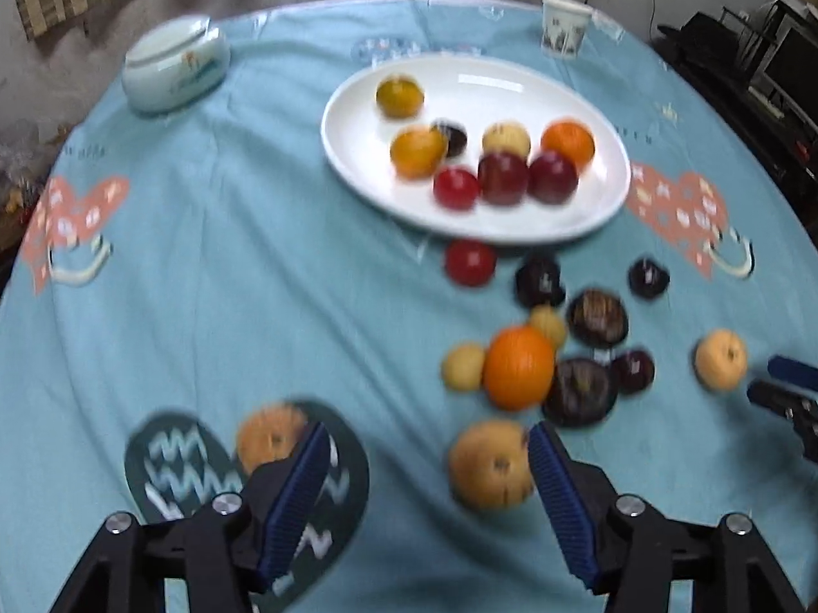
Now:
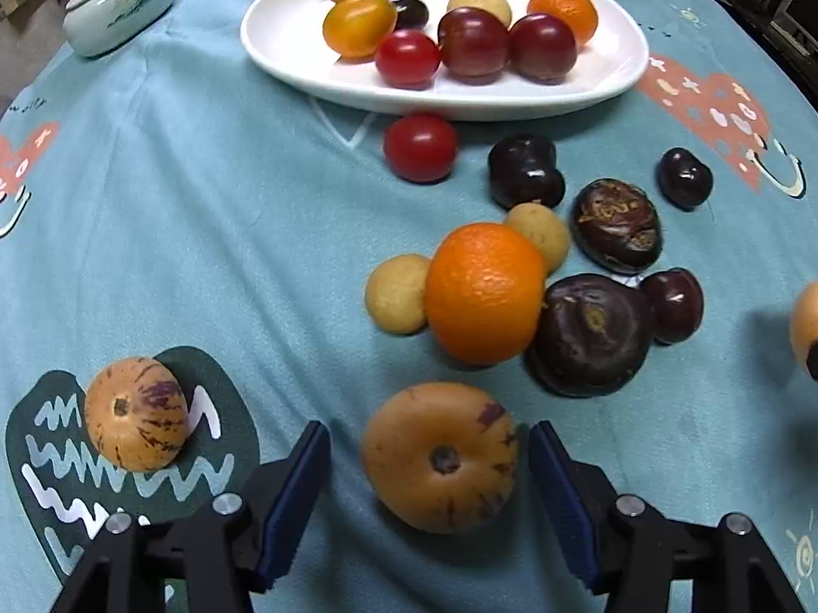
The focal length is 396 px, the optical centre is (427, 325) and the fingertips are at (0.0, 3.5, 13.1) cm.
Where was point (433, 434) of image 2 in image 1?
[496, 451]
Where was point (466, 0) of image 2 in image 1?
[499, 140]
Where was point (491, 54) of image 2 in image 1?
[516, 186]
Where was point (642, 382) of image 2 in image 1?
[613, 420]
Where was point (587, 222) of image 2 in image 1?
[579, 322]
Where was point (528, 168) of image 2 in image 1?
[543, 288]
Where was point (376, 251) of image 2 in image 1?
[444, 338]
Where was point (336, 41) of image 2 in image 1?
[403, 167]
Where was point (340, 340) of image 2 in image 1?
[425, 395]
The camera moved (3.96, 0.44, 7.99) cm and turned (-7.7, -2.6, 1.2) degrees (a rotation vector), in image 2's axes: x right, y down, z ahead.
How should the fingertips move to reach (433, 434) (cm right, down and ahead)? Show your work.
In image 1: (496, 451)
Lens distortion: small
Without the rotation = (496, 451) rotated by (7.7, 2.6, -1.2) degrees = (514, 394)
Shift in x = 514 - 433 = 81 px
Pixels from centre = 514 - 427 = 87 px
Depth = (focal length * move right - pixels from centre * move ahead) / shift = (396 * 3.96 - 87 * 7.99) / 81 = (1568.16 - 695.13) / 81 = 873.03 / 81 = 10.8 cm
Right of the camera = (x - centre x) * depth / focal length = (433 - 427) * 10.8 / 396 = 0.2 cm
Down from the camera = (y - centre y) * depth / focal length = (434 - 325) * 10.8 / 396 = 3.0 cm
Offset = (right, down, depth) - fingertips = (0.2, 3.0, 10.8) - (0.0, 3.5, 13.1) = (0.2, -0.5, -2.3) cm
Between the fingers? yes
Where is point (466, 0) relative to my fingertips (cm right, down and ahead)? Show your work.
In image 1: (499, 140)
Lens distortion: too large to triangulate
Estimated depth: about 16.6 cm
Right of the camera: about 2.2 cm
Down from the camera: about -18.3 cm
Offset = (right, down, depth) - fingertips = (2.2, -18.3, 16.6) - (0.0, 3.5, 13.1) = (2.2, -21.8, 3.5) cm
Between the fingers? no
